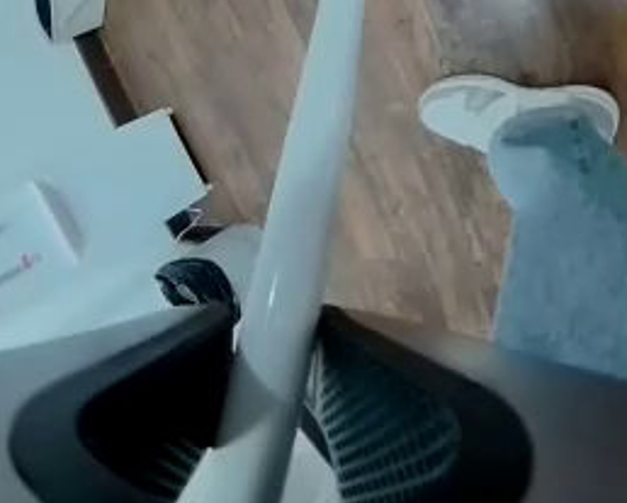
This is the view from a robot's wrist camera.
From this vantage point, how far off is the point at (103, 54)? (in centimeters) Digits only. 103.0
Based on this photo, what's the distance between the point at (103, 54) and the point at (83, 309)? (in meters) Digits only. 0.877
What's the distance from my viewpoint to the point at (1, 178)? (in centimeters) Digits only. 88.1
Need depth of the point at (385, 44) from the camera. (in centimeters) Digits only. 49.8
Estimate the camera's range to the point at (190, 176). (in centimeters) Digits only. 105.2
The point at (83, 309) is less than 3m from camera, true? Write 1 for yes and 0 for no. 1
